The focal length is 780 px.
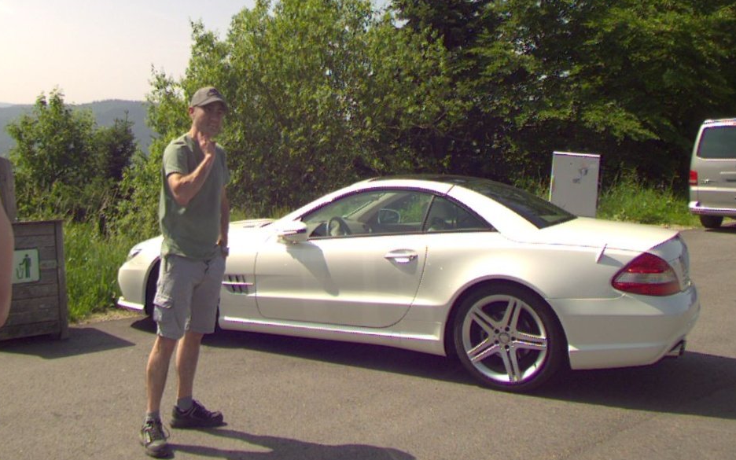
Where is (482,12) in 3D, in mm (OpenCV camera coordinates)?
(2960, -5484, 20869)

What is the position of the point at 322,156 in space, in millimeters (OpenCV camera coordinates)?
(-1156, -1750, 19310)

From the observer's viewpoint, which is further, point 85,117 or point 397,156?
point 85,117

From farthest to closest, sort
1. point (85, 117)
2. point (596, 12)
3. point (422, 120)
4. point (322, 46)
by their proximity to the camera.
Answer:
point (85, 117) > point (422, 120) > point (596, 12) > point (322, 46)

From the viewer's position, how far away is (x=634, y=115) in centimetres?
1887

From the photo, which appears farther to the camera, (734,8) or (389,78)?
(734,8)

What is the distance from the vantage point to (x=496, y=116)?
20786mm

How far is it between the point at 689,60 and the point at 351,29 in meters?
7.61

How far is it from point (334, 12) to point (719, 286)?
1107cm

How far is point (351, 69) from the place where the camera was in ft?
54.8

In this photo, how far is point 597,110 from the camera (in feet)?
60.8

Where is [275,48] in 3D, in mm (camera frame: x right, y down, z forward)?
(-2245, -4267, 18796)

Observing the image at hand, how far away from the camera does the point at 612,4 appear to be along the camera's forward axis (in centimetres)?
1815

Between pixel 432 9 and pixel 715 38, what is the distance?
6.71 m

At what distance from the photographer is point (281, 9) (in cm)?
1836

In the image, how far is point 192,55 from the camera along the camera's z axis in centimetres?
2114

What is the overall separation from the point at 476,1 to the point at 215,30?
7561 mm

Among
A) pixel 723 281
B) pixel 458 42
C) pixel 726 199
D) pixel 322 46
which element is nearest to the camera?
pixel 723 281

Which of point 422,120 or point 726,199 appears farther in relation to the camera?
point 422,120

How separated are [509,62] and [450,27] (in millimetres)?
3045

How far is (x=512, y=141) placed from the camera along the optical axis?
25754mm

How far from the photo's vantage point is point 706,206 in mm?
15008

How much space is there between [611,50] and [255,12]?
8493 millimetres
